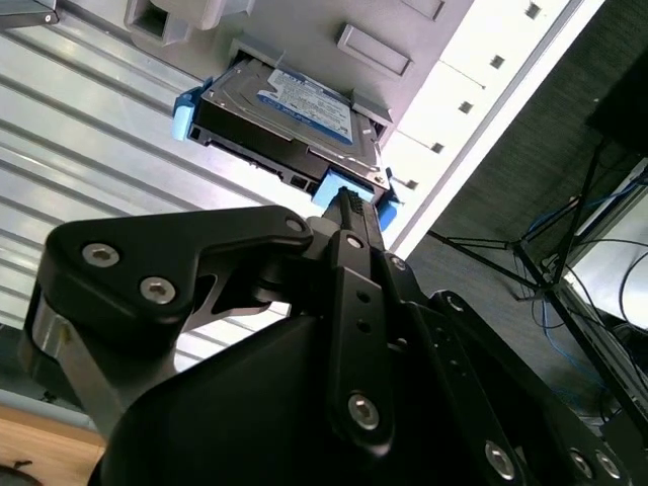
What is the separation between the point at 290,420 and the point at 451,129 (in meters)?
0.32

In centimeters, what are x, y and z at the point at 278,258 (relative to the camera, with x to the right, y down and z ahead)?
(-1.2, 0.5, 10.8)

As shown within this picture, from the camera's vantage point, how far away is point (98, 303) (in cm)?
6.8

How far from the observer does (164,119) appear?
0.34 metres

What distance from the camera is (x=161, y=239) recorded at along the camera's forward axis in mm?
85

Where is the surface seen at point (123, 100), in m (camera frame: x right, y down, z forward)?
(-0.165, -0.116, 0.328)

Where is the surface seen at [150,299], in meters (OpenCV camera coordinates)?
(-0.030, 0.010, 0.070)

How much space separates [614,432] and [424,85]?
6.380ft

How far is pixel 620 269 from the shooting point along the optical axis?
1.21m

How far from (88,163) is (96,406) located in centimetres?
35.1

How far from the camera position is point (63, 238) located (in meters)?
0.07

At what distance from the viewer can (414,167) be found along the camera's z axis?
14.01 inches

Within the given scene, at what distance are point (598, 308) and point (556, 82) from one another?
2.449ft

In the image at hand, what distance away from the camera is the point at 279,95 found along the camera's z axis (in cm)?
22.9

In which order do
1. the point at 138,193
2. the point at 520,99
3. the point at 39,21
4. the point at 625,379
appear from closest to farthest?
1. the point at 39,21
2. the point at 520,99
3. the point at 138,193
4. the point at 625,379

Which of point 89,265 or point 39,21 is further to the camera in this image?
point 39,21

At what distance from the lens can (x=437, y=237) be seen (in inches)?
47.33

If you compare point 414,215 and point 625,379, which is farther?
point 625,379

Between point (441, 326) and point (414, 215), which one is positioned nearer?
point (441, 326)

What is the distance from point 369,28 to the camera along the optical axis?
288mm

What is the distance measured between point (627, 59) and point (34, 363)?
4.467ft

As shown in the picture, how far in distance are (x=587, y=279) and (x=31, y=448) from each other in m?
1.50

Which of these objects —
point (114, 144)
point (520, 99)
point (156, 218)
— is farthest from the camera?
point (114, 144)
